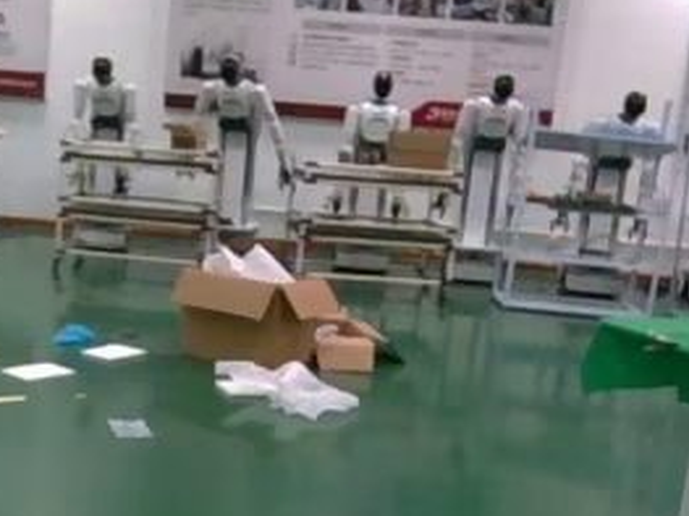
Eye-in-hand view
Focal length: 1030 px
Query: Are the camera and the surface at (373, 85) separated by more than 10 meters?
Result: no
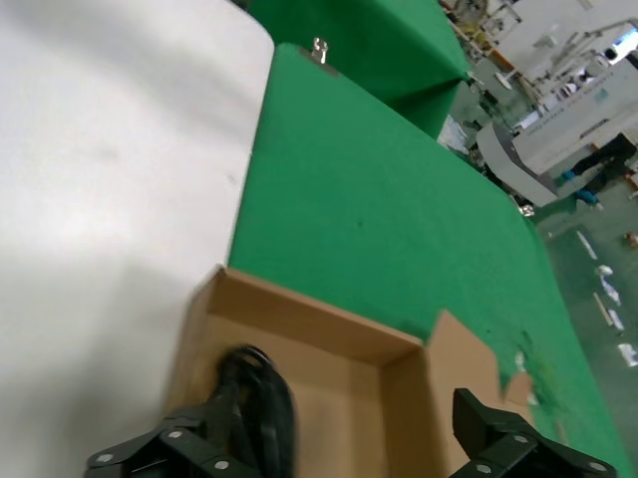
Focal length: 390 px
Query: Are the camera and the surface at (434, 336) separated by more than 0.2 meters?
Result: yes
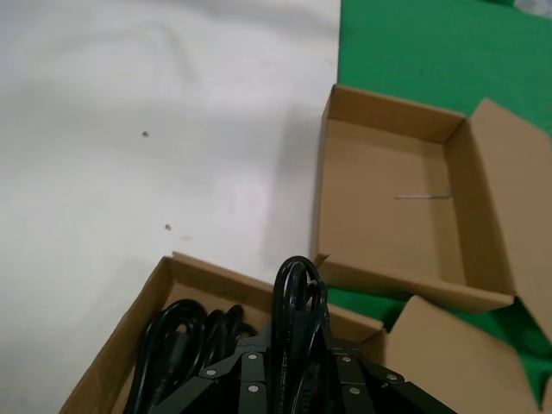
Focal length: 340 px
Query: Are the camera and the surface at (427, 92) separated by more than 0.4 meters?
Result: yes
